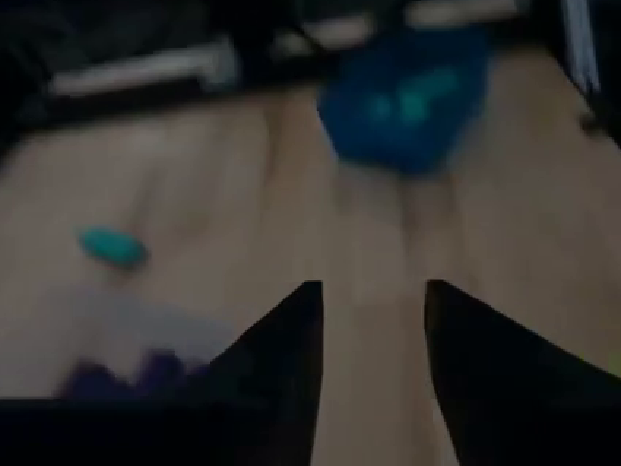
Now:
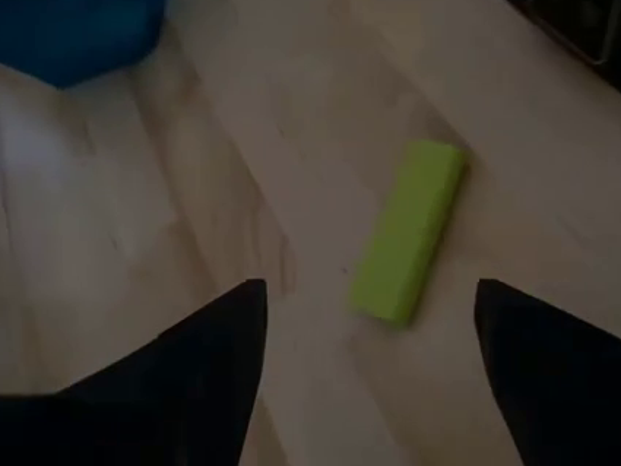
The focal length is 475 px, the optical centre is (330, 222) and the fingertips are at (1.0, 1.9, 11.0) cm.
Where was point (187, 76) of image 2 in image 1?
[449, 206]
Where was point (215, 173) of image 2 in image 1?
[452, 282]
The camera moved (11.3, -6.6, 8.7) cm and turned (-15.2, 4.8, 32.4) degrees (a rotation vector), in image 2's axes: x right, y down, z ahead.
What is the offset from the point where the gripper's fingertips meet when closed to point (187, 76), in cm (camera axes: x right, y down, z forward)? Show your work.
In image 1: (449, 206)
Lens distortion: small
With the camera's turn undone = (449, 206) rotated by (15.2, -4.8, -32.4) degrees = (351, 29)
Disparity in x = 351 - 187 = 164 px
Pixels from centre = 351 - 330 = 21 px
Depth = (focal length * move right - pixels from centre * move ahead) / disparity = (475 * 11.3 - 21 * 8.7) / 164 = (5367.5 - 182.7) / 164 = 5184.8 / 164 = 31.6 cm
Right of the camera = (x - centre x) * depth / focal length = (187 - 330) * 31.6 / 475 = -9.5 cm
Down from the camera = (y - centre y) * depth / focal length = (76 - 222) * 31.6 / 475 = -9.7 cm
From the fingertips = (right, down, depth) - fingertips = (-9.5, -9.7, 31.6) - (1.0, 1.9, 11.0) = (-10.5, -11.6, 20.6) cm
If I closed now, would that point be between the fingertips? no
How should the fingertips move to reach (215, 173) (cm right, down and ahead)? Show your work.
In image 1: (452, 282)
Lens distortion: small
With the camera's turn undone = (452, 282) rotated by (15.2, -4.8, -32.4) degrees = (392, 98)
Disparity in x = 392 - 215 = 177 px
Pixels from centre = 392 - 330 = 62 px
Depth = (focal length * move right - pixels from centre * move ahead) / disparity = (475 * 11.3 - 62 * 8.7) / 177 = (5367.5 - 539.4) / 177 = 4828.1 / 177 = 27.3 cm
Right of the camera = (x - centre x) * depth / focal length = (215 - 330) * 27.3 / 475 = -6.6 cm
Down from the camera = (y - centre y) * depth / focal length = (173 - 222) * 27.3 / 475 = -2.8 cm
From the fingertips = (right, down, depth) - fingertips = (-6.6, -2.8, 27.3) - (1.0, 1.9, 11.0) = (-7.6, -4.7, 16.3) cm
If I closed now, would that point be between the fingertips? no
